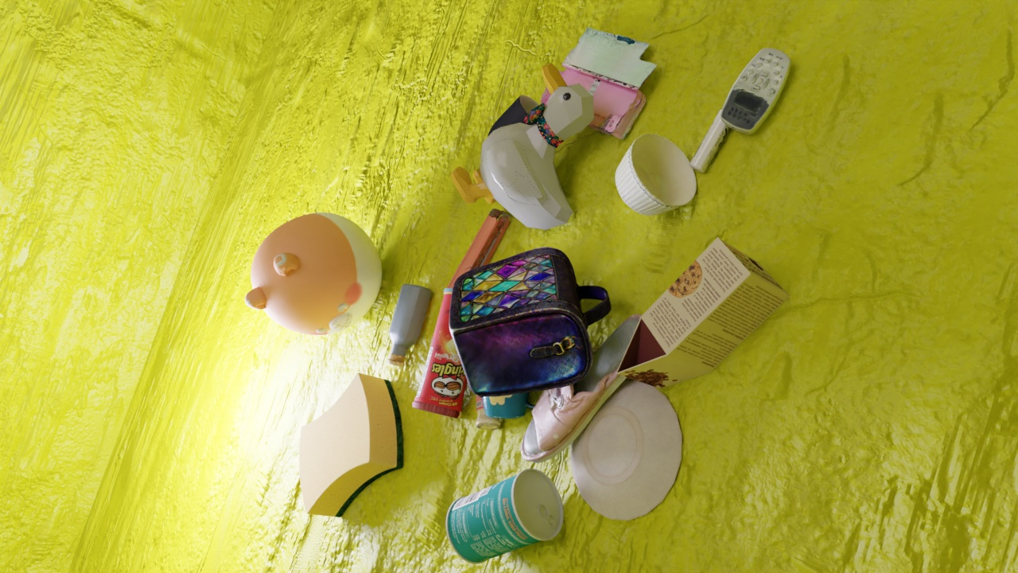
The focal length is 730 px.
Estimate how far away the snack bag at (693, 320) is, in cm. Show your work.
Opposite edges: (629, 378), (750, 257)
True size across the view: about 21.4 cm
Size in the image = sqrt((750 - 629)^2 + (378 - 257)^2) = 171 px
Depth = focal length * true size / size in the image = 730 * 21.4 / 171 = 91.4 cm
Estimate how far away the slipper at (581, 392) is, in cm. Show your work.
Opposite edges: (636, 329), (521, 446)
True size across the view: about 23.4 cm
Size in the image = sqrt((636 - 521)^2 + (446 - 329)^2) = 164 px
Depth = focal length * true size / size in the image = 730 * 23.4 / 164 = 104.2 cm
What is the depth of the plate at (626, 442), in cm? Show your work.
Opposite edges: (628, 381), (627, 520)
True size across the view: about 18.8 cm
Size in the image = sqrt((628 - 627)^2 + (520 - 381)^2) = 139 px
Depth = focal length * true size / size in the image = 730 * 18.8 / 139 = 98.7 cm
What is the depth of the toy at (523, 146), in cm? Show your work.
Opposite edges: (575, 84), (474, 201)
True size across the view: about 25.8 cm
Size in the image = sqrt((575 - 474)^2 + (201 - 84)^2) = 155 px
Depth = focal length * true size / size in the image = 730 * 25.8 / 155 = 121.5 cm
